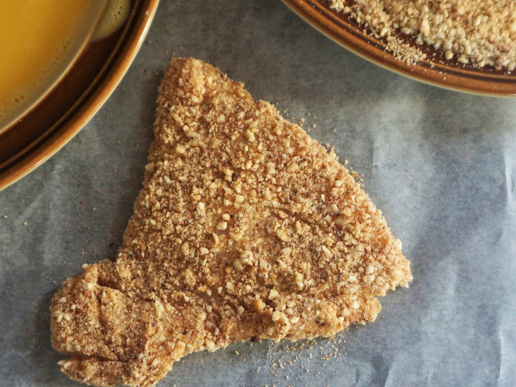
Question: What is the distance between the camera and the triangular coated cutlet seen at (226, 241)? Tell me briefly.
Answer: 27.4cm.

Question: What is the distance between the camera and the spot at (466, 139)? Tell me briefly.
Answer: 29.0cm.

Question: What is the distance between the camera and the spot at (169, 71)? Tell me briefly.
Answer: 28.4cm.

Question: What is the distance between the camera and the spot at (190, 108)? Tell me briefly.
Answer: 28.0cm.

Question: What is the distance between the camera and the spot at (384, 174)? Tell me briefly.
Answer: 28.9cm.

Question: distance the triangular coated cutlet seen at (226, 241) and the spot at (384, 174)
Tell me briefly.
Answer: I get 6.6cm.

